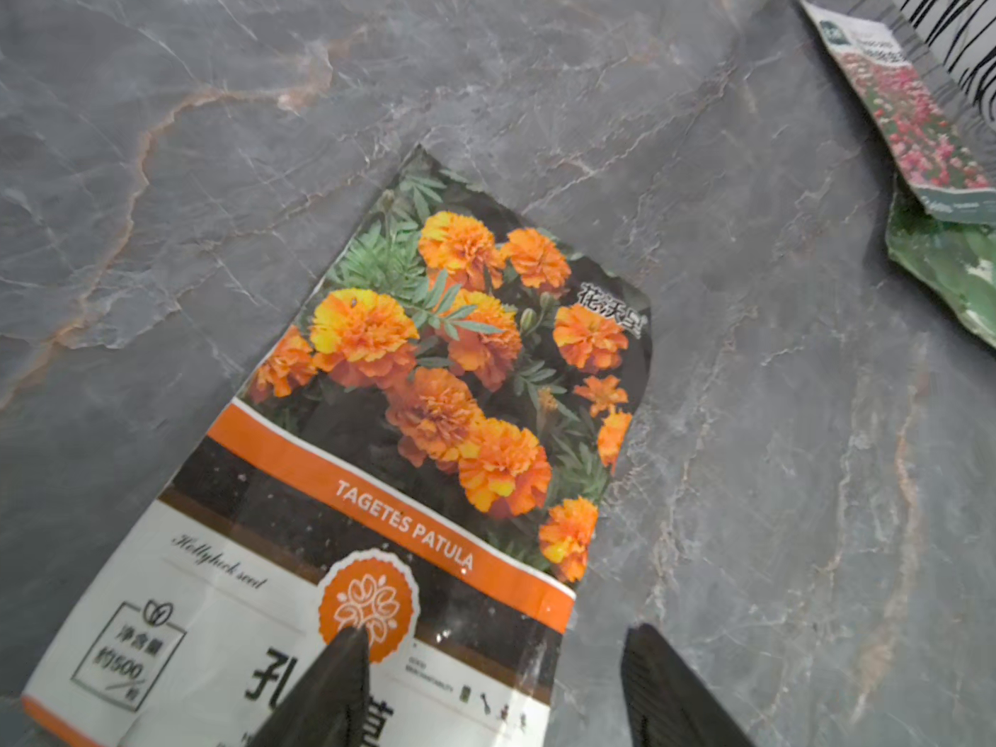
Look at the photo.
<question>Which side should the gripper move toward to increase its distance from the orange-flower packet?</question>
<answer>right</answer>
<question>Is 44 mm of forward travel enough to carry the fingertips beyond the point where they line up with the orange-flower packet?</question>
<answer>No</answer>
